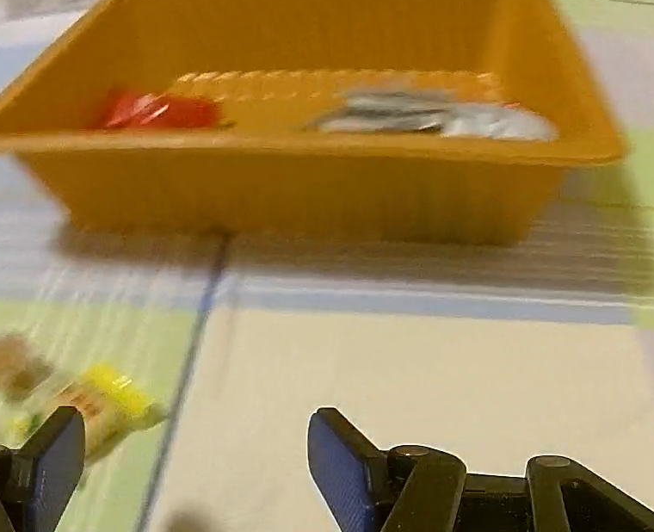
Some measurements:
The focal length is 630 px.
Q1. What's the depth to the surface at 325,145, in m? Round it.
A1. 0.22 m

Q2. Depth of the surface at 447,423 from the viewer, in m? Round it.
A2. 0.21 m

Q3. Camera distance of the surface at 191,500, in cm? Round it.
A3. 19 cm

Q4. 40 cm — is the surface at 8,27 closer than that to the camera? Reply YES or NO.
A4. NO

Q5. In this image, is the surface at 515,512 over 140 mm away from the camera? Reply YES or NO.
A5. NO

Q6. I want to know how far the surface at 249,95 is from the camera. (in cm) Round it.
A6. 38 cm

